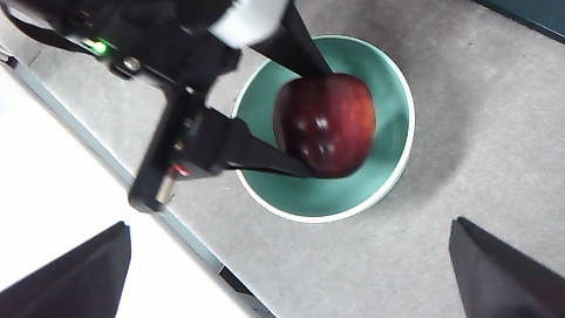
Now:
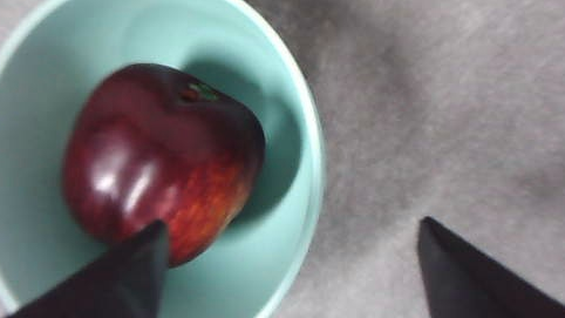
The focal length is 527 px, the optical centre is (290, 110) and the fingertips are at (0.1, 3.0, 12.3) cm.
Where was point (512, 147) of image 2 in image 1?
[512, 137]
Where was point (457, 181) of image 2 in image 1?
[482, 156]
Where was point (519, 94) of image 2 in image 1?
[515, 110]
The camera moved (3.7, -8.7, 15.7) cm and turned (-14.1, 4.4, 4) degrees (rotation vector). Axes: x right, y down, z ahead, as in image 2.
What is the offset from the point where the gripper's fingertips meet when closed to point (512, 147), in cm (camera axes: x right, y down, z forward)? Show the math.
In image 1: (512, 137)
Lens distortion: small
With the camera's turn undone = (512, 137) rotated by (14.1, -4.4, -4) degrees = (467, -7)
Parallax in y = -7 − 147 = -154 px
Pixels from centre = -7 − 110 = -117 px
Depth = (focal length × move down − pixels from centre × move ahead) ÷ parallax = (527 × (-8.7) − (-117) × 15.7) ÷ (-154) = (-4584.9 − (-1836.9)) ÷ (-154) = -2748 ÷ (-154) = 17.8 cm
Right of the camera = (x − centre x) × depth ÷ focal length = (512 − 290) × 17.8 ÷ 527 = 7.5 cm
Down from the camera = (y − centre y) × depth ÷ focal length = (147 − 110) × 17.8 ÷ 527 = 1.2 cm
From the fingertips = (right, down, depth) − fingertips = (7.5, 1.2, 17.8) − (0.1, 3.0, 12.3) = (7.4, -1.8, 5.5) cm
Would the fingertips close on that exact spot? no
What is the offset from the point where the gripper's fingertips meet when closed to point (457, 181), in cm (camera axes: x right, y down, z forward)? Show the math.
In image 1: (482, 156)
Lens distortion: small
With the camera's turn undone = (482, 156) rotated by (14.1, -4.4, -4) degrees = (437, 14)
Parallax in y = 14 − 181 = -167 px
Pixels from centre = 14 − 110 = -96 px
Depth = (focal length × move down − pixels from centre × move ahead) ÷ parallax = (527 × (-8.7) − (-96) × 15.7) ÷ (-167) = (-4584.9 − (-1507.2)) ÷ (-167) = -3077.7 ÷ (-167) = 18.4 cm
Right of the camera = (x − centre x) × depth ÷ focal length = (457 − 290) × 18.4 ÷ 527 = 5.8 cm
Down from the camera = (y − centre y) × depth ÷ focal length = (181 − 110) × 18.4 ÷ 527 = 2.5 cm
From the fingertips = (right, down, depth) − fingertips = (5.8, 2.5, 18.4) − (0.1, 3.0, 12.3) = (5.7, -0.5, 6.1) cm
Would the fingertips close on that exact spot? no
